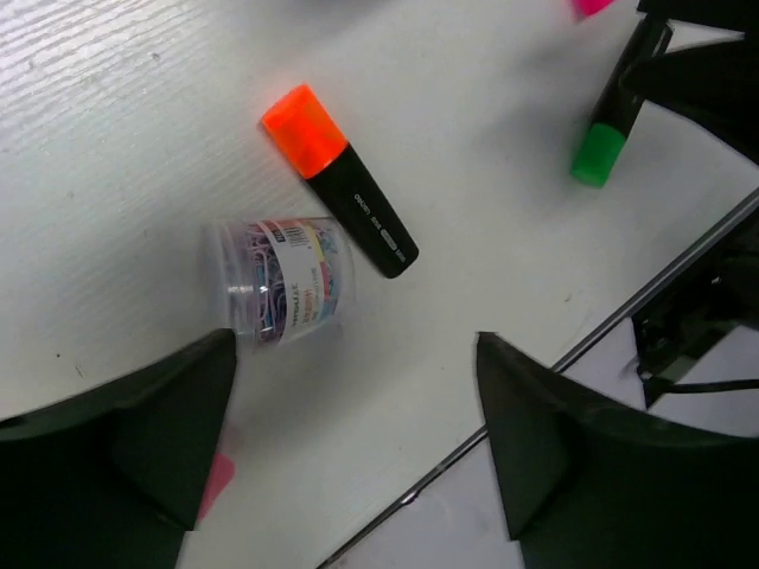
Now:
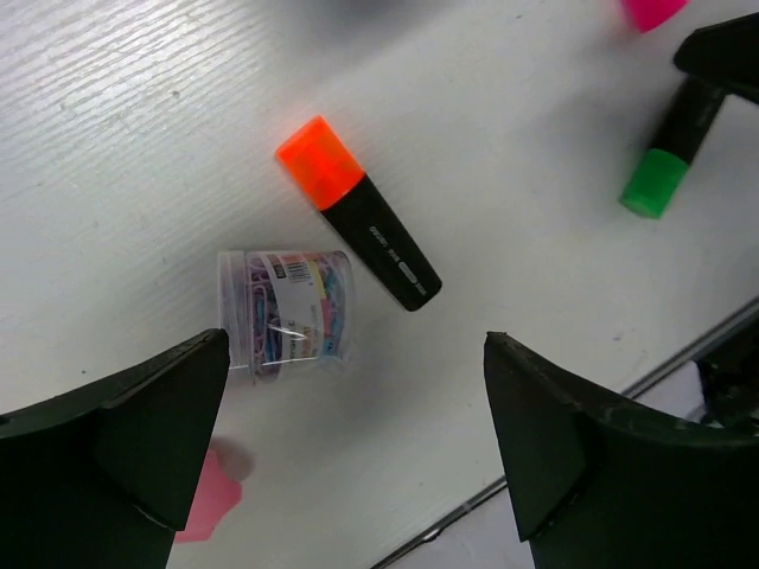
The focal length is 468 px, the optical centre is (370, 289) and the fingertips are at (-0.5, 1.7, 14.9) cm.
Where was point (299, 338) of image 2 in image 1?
[302, 301]
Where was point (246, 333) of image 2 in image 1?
[249, 298]
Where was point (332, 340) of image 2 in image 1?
[331, 302]
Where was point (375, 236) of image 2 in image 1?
[359, 204]
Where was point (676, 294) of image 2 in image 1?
[615, 257]
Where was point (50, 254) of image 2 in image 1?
[19, 227]
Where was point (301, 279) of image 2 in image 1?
[300, 242]
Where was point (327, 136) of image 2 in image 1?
[313, 105]
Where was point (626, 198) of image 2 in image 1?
[575, 169]
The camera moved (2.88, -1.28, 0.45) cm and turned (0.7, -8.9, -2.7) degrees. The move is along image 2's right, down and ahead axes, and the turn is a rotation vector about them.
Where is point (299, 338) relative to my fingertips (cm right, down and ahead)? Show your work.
In image 1: (302, 301)
Lens distortion: small
Without the rotation = (302, 301) rotated by (-0.7, 8.9, 2.7) degrees = (375, 305)
Disparity in x = 375 - 299 = 76 px
Pixels from centre = 375 - 370 = 5 px
Depth = (focal length × move right - pixels from centre × move ahead) / disparity = (468 × 2.88 - 5 × 0.45) / 76 = (1347.84 - 2.25) / 76 = 1345.59 / 76 = 17.7 cm
Right of the camera = (x - centre x) × depth / focal length = (299 - 370) × 17.7 / 468 = -2.7 cm
Down from the camera = (y - centre y) × depth / focal length = (338 - 289) × 17.7 / 468 = 1.9 cm
From the fingertips = (right, down, depth) - fingertips = (-2.7, 1.9, 17.7) - (-0.5, 1.7, 14.9) = (-2.2, 0.2, 2.8) cm
Would closing now pinch that exact spot? no
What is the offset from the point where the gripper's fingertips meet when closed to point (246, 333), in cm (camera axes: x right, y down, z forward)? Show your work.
In image 1: (249, 298)
Lens distortion: small
Without the rotation = (249, 298) rotated by (-0.7, 8.9, 2.7) degrees = (324, 300)
Disparity in x = 324 - 246 = 78 px
Pixels from centre = 324 - 370 = -46 px
Depth = (focal length × move right - pixels from centre × move ahead) / disparity = (468 × 2.88 - (-46) × 0.45) / 78 = (1347.84 - (-20.7)) / 78 = 1368.54 / 78 = 17.5 cm
Right of the camera = (x - centre x) × depth / focal length = (246 - 370) × 17.5 / 468 = -4.6 cm
Down from the camera = (y - centre y) × depth / focal length = (333 - 289) × 17.5 / 468 = 1.6 cm
From the fingertips = (right, down, depth) - fingertips = (-4.6, 1.6, 17.5) - (-0.5, 1.7, 14.9) = (-4.1, -0.1, 2.6) cm
Would closing now pinch that exact spot? no
